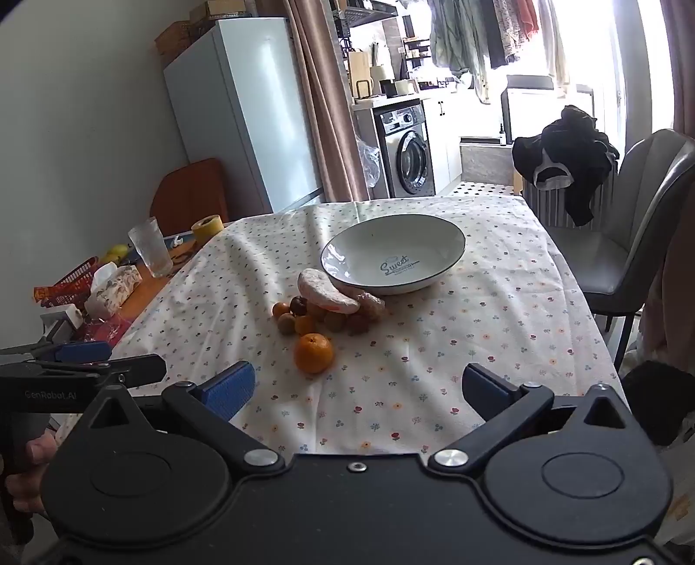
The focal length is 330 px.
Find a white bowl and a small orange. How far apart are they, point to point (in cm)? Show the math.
White bowl: at (399, 254), depth ~ 47.8 cm
Small orange: at (312, 350), depth ~ 31.4 cm
Offset across the image ~ 15.4 cm
Depth offset = 47.8 - 31.4 = 16.4 cm
Total distance = sqrt(offset across the image**2 + depth offset**2) = sqrt(15.4**2 + 16.4**2) = 22.5 cm
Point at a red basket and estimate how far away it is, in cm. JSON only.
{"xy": [83, 273], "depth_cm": 63.1}
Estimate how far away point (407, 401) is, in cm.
27.5
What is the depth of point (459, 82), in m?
1.928
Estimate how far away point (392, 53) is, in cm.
235.5
